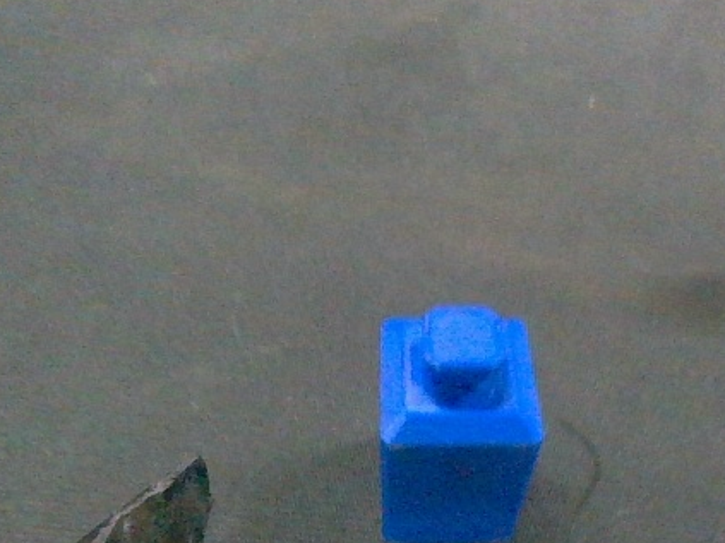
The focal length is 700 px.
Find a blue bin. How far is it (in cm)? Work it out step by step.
Position in the image: (461, 427)
Endpoints: (381, 426), (542, 426)
Size in the image = 542 - 381 = 161 px
Physical size ~ 4.4 cm
Distance from the camera = focal length * physical size / size in the image = 700 * 4.4 / 161 = 19.1 cm
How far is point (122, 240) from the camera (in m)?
0.338
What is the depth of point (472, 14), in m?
0.534
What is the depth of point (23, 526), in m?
0.239
